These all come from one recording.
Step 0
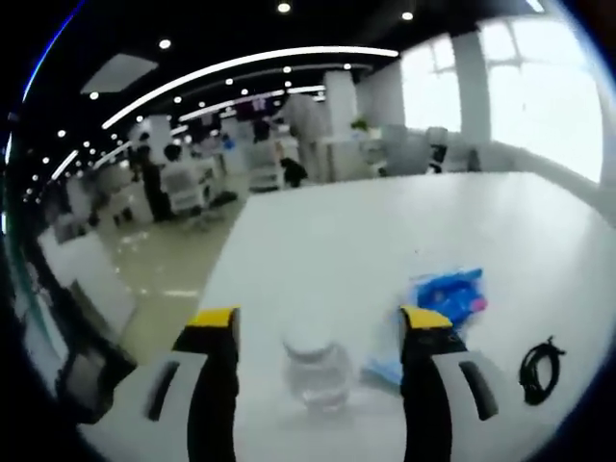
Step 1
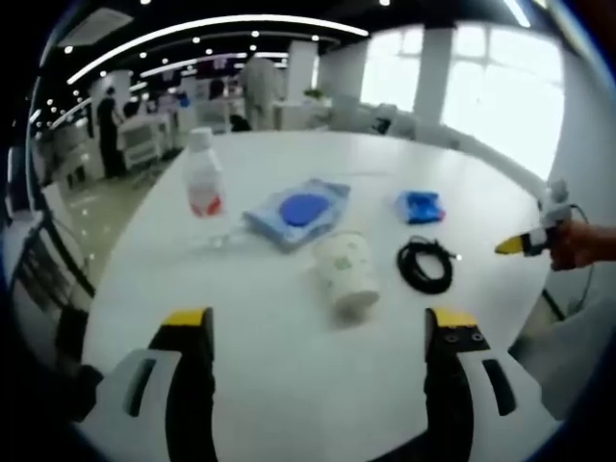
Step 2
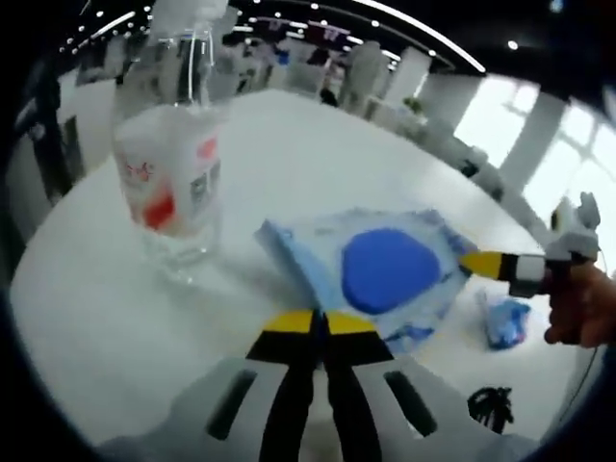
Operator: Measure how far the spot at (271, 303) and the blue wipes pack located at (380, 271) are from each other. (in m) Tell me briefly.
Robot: Roughly 0.09m.
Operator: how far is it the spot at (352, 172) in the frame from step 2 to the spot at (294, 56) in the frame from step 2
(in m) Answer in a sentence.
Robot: That's roughly 2.78m.
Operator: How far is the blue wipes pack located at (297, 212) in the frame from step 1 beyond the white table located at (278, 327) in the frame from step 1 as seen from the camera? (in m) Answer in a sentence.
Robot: That's about 0.16m.
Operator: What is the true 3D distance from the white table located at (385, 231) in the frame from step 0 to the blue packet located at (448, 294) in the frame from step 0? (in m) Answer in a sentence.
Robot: My estimate is 0.28m.
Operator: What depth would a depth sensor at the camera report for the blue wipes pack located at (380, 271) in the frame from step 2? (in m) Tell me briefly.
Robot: About 0.16m from the camera.
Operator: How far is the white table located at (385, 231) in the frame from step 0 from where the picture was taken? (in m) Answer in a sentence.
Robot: I'd estimate 0.52m.
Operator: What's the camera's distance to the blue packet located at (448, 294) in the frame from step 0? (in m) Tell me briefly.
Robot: 0.26m.
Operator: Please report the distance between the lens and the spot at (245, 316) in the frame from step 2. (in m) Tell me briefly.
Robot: 0.13m.
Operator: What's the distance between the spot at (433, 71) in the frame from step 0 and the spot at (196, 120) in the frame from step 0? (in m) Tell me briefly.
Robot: Approximately 4.15m.
